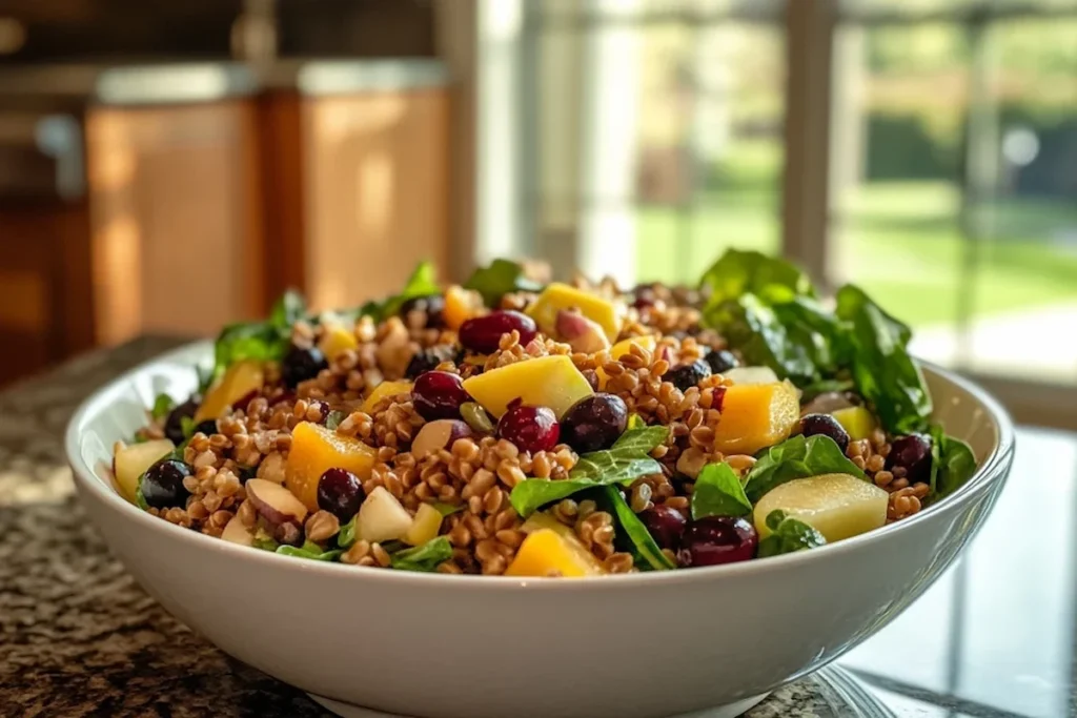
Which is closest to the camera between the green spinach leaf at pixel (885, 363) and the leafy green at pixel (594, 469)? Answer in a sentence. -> Measured from the camera, the closer of the green spinach leaf at pixel (885, 363) and the leafy green at pixel (594, 469) is the leafy green.
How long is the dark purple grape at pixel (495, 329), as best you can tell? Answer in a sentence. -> Taking its longest dimension, the dark purple grape at pixel (495, 329) measures about 0.9 inches.
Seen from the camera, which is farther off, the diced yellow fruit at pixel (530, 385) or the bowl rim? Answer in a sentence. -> Checking the diced yellow fruit at pixel (530, 385) against the bowl rim, the farther from the camera turns out to be the diced yellow fruit.
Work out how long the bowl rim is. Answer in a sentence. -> In the real world, the longest dimension of the bowl rim is about 8.7 inches.
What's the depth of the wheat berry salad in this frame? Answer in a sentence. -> The wheat berry salad is at a depth of 19.9 inches.
